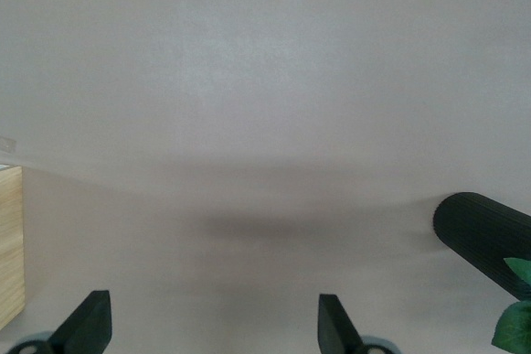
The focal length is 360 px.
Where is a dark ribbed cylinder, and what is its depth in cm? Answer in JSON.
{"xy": [487, 231], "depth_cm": 42.9}
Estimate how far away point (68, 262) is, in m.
0.593
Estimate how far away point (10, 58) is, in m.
0.533
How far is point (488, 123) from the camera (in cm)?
52.7
